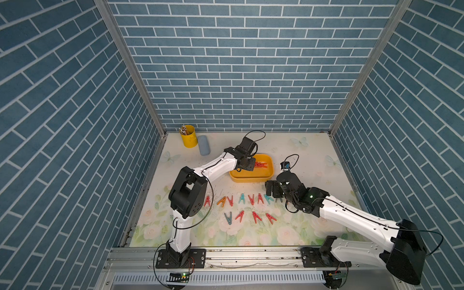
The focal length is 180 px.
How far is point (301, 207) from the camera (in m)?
0.58
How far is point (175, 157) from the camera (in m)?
1.10
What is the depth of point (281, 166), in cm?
73.8
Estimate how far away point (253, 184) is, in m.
0.98
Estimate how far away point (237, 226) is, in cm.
84.3
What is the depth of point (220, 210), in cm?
88.6
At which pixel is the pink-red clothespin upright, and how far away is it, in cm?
(259, 197), 91.7 cm
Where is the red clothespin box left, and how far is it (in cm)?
(241, 214), 86.6 cm
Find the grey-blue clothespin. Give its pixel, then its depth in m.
(229, 219), 0.849 m
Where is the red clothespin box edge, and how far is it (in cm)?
(270, 217), 85.9 cm
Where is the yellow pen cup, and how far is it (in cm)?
(190, 140), 108.1 cm
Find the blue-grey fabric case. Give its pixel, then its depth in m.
(203, 144), 1.129 m
